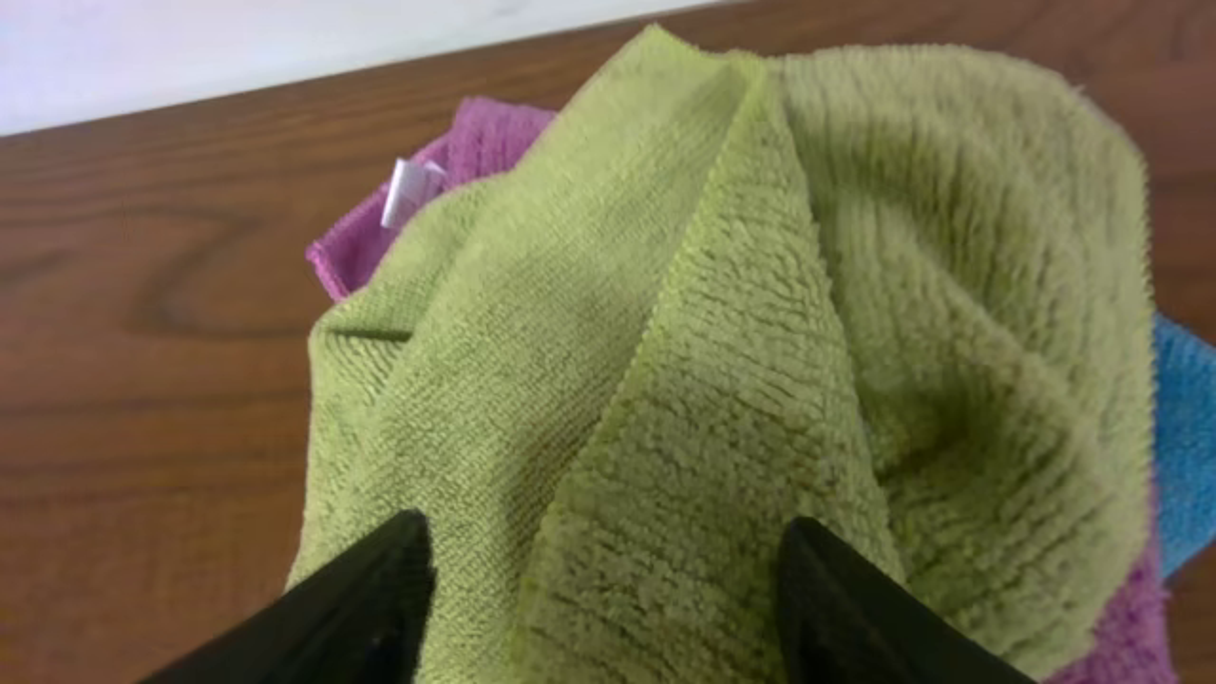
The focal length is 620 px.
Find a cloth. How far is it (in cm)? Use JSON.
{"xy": [884, 386], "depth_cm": 9.9}
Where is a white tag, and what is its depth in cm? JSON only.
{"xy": [415, 181], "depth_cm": 19.1}
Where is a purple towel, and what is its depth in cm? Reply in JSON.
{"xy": [483, 145], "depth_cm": 19.0}
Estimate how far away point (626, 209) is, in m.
0.12
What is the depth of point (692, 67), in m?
0.14
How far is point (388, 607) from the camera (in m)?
0.08
